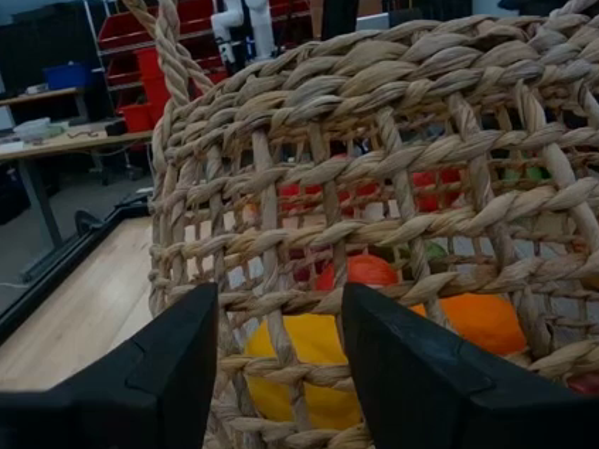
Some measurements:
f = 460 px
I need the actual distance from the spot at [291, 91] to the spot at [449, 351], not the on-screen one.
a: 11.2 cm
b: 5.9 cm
a: 11.2 cm
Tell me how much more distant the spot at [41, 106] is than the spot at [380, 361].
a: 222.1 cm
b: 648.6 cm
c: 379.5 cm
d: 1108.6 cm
c: 379.5 cm
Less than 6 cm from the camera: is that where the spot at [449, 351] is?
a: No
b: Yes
a: No
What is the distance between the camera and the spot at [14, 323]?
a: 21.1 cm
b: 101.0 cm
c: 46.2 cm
c: 46.2 cm
